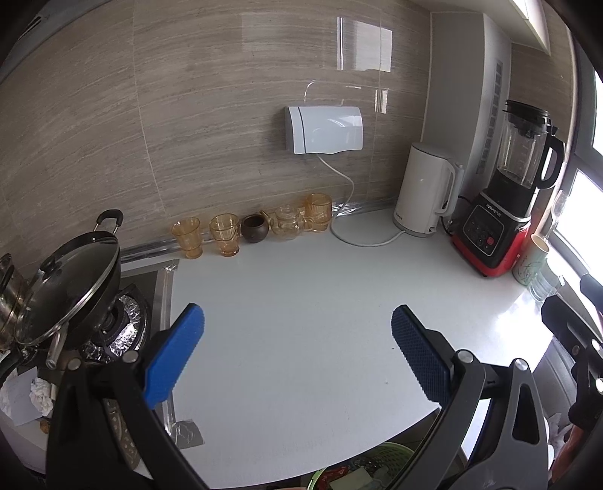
Which is more compact in actual size, the white kettle at (432, 181) or the cup at (225, 227)?
(A) the cup
(B) the white kettle
-> A
Imagine someone sliding the white kettle at (432, 181) over to the cup at (225, 227). Right or left, in the image?
(A) left
(B) right
-> A
The spot occupied by the red blender at (490, 235) is where the cup at (225, 227) needs to end up; what move in the camera's left/right, up/down and forward/back directions gets it there?
(A) right: 67.8 cm, down: 1.8 cm, back: 7.8 cm
(B) left: 67.8 cm, down: 1.8 cm, back: 7.8 cm
-> A
